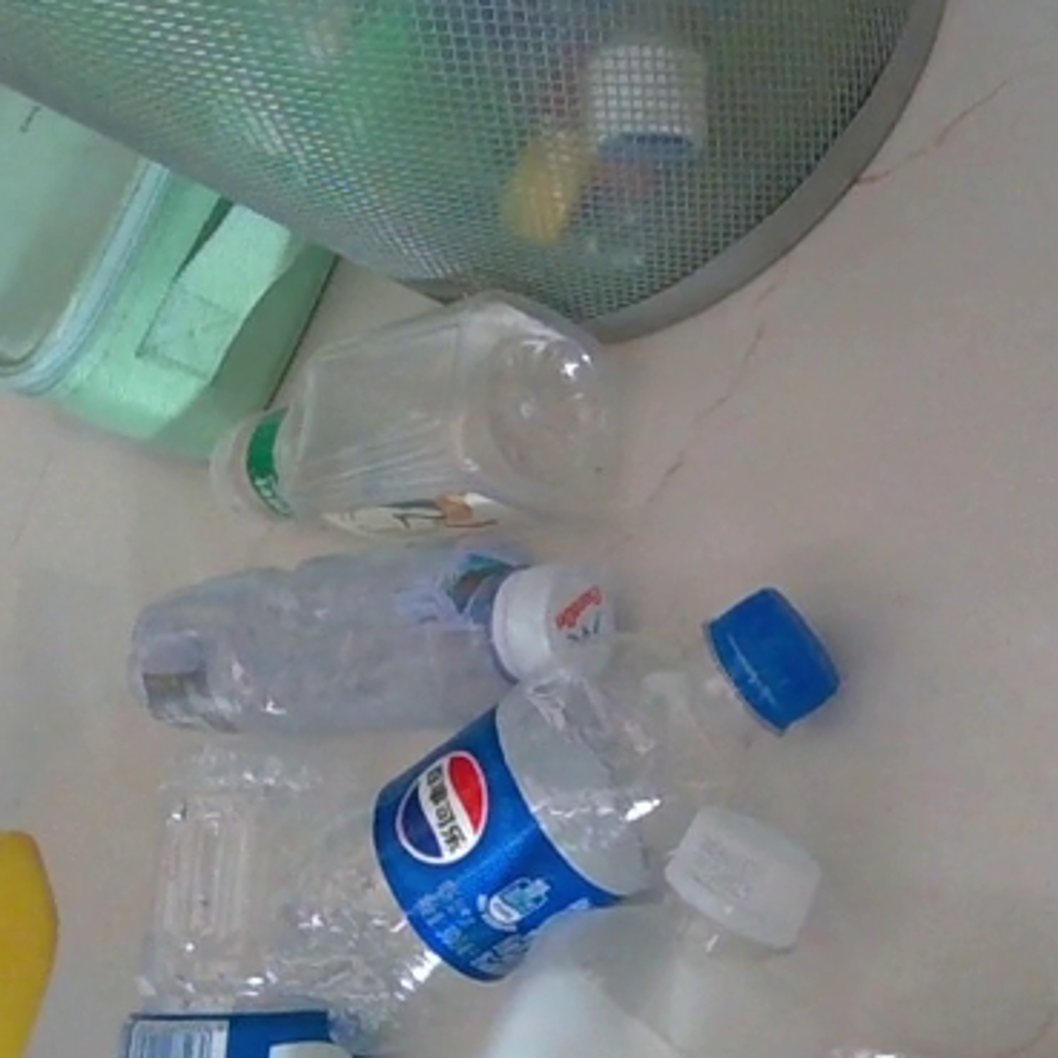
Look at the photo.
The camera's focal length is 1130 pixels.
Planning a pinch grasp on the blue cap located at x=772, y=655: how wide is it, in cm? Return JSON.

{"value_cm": 2.1}

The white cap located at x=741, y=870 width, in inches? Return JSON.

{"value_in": 1.2}

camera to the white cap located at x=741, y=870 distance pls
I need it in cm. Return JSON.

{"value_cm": 23.2}

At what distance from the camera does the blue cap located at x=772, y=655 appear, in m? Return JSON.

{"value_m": 0.255}

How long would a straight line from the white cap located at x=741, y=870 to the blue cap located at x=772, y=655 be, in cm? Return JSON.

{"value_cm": 4.8}

